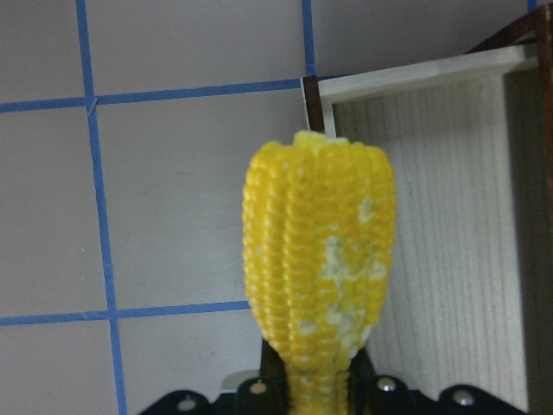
**Question:** closest to cam between point (431, 288) and point (174, 106)?
**Answer:** point (431, 288)

**Question:** I want to know how far point (368, 185) is from the camera. (Unit: inches)
**Answer:** 4.8

**Question:** Given 7 in, is point (414, 232) nearer the camera than that?
**Answer:** No.

**Question:** How far is point (100, 75) from where the picture was taken, in inches?
**Answer:** 17.2

**Question:** Is point (322, 337) at less than 7.8 in from the camera?
**Answer:** Yes.

